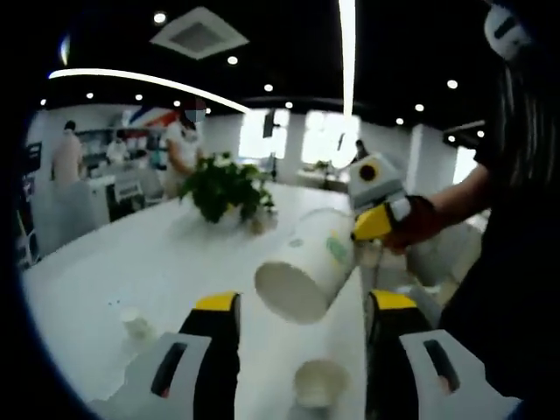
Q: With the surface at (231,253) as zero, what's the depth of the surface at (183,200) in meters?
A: 0.48
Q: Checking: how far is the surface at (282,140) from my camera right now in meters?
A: 5.35
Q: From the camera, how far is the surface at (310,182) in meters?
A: 3.47
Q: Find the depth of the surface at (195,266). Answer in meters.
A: 0.50
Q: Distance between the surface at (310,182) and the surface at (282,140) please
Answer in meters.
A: 2.61
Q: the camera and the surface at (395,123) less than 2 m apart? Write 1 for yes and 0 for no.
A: 0
